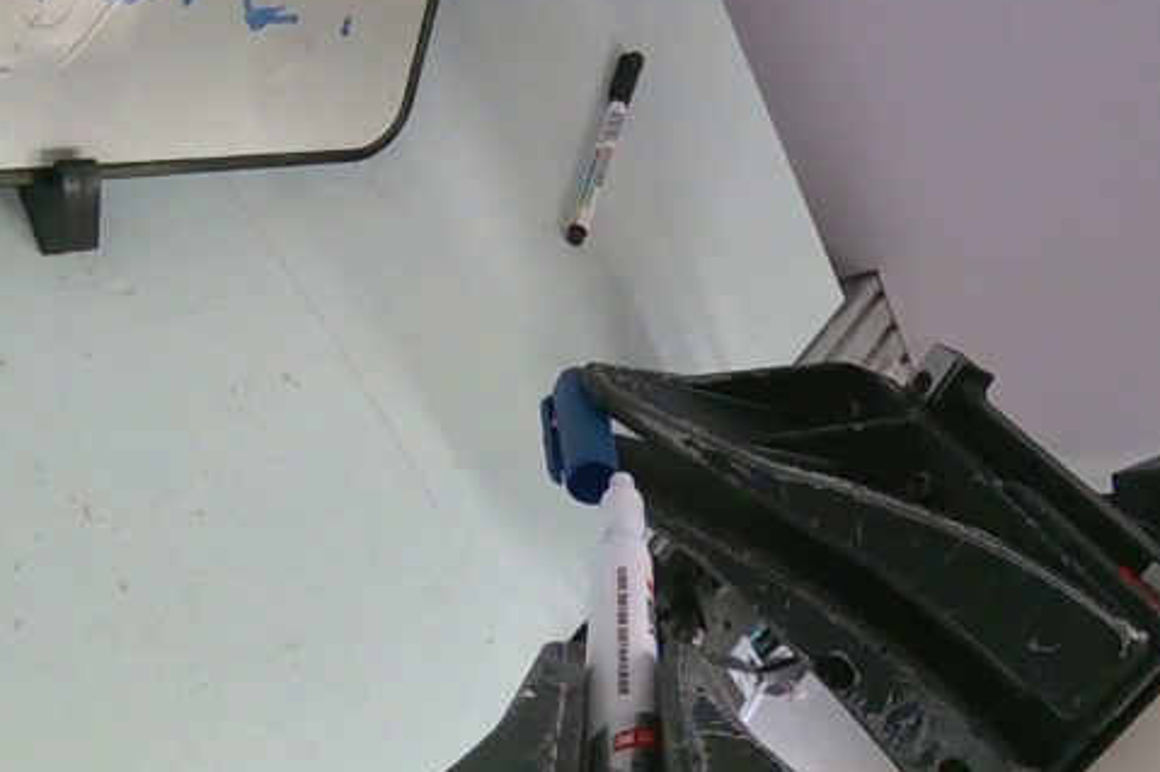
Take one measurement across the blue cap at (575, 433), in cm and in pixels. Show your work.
Real span ≈ 2.9 cm
Edges: (561, 376), (593, 503)
Apparent span = √((593 − 561)² + (503 − 376)²) = 131 px
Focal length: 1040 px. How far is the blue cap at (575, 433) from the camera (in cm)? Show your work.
Depth = focal length × real span ÷ apparent span = 1040 × 2.9 ÷ 131 = 23.0 cm
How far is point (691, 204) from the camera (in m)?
0.663
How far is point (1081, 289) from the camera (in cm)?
76.5
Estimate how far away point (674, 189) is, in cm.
64.9
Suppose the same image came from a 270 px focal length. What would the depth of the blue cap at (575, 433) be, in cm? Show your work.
Depth = focal length × real span ÷ apparent span = 270 × 2.9 ÷ 131 = 6.0 cm
